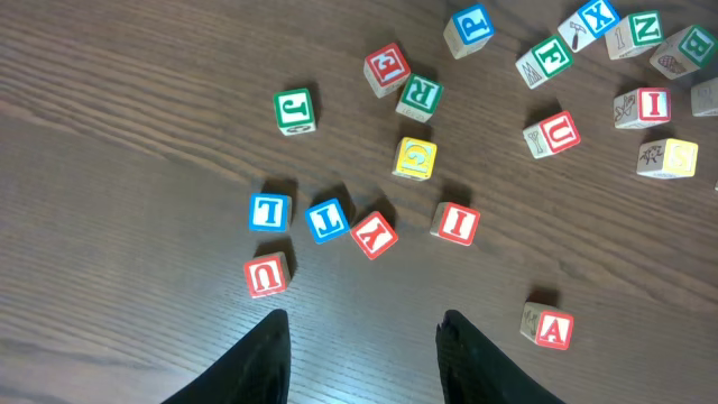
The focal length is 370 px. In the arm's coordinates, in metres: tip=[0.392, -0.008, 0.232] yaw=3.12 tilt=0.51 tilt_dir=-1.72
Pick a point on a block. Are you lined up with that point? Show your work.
Block: pixel (387, 71)
Spot straight below the gripper: (341, 251)
Error right in the image ≈ 0.036 m
Error up in the image ≈ 0.156 m
Image right, in the arm's axes = (cos(yaw), sin(yaw)) = (cos(3.12), sin(3.12)) = (-1.000, 0.022)
Image up, in the arm's axes = (-sin(yaw), cos(yaw)) = (-0.022, -1.000)
Move = error right × image right + error up × image up = 0.036 × (-1.000, 0.022) + 0.156 × (-0.022, -1.000) = (-0.039, -0.155) m
New position = tip + move = (0.392, -0.008) + (-0.039, -0.155) = (0.353, -0.163) m
Distance to move = √((-0.039)² + (-0.155)²) = 0.160 m
Lined up (within 0.02 m)? 0.160 ≥ 0.02, so no
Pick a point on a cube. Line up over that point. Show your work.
Cube: pixel (669, 155)
Spot straight below the gripper: (341, 251)
Error right in the image ≈ 0.287 m
Error up in the image ≈ 0.089 m
Image right, in the arm's axes = (cos(yaw), sin(yaw)) = (cos(3.12), sin(3.12)) = (-1.000, 0.022)
Image up, in the arm's axes = (-sin(yaw), cos(yaw)) = (-0.022, -1.000)
Move = error right × image right + error up × image up = 0.287 × (-1.000, 0.022) + 0.089 × (-0.022, -1.000) = (-0.289, -0.083) m
New position = tip + move = (0.392, -0.008) + (-0.289, -0.083) = (0.103, -0.091) m
Distance to move = √((-0.289)² + (-0.083)²) = 0.301 m
Lined up to begin with (within 0.02 m)? 0.301 ≥ 0.02, so no
